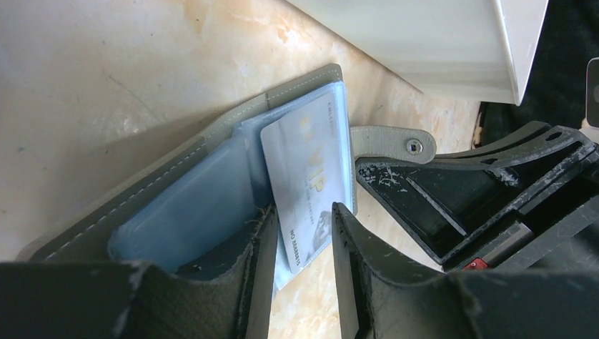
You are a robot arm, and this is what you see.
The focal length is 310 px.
Which of the two, the point at [490, 244] or the point at [362, 267], is further from the camera?
Answer:
I think the point at [490, 244].
How far is the point at [490, 244] located from the point at [362, 267]?
Answer:
Roughly 12.6 centimeters in a straight line.
What's the distance to the point at [264, 71] from the camera position?
Answer:
13.4 centimeters or so.
Report the point-to-point distance between the point at [54, 36] and the point at [111, 161].
Answer:
approx 3.5 centimeters
Work out how far the point at [71, 235] is from the camera's viewpoint.
Answer:
8.9 centimeters or so.
